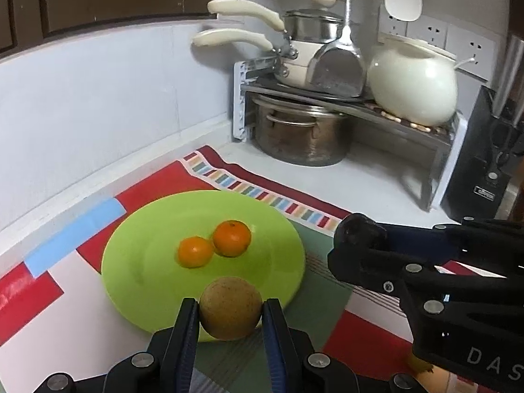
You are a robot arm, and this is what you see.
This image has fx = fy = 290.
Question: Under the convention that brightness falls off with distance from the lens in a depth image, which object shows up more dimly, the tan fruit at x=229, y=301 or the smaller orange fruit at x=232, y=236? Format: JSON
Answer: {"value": "the smaller orange fruit"}

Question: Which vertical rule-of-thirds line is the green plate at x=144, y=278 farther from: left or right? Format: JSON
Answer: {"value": "right"}

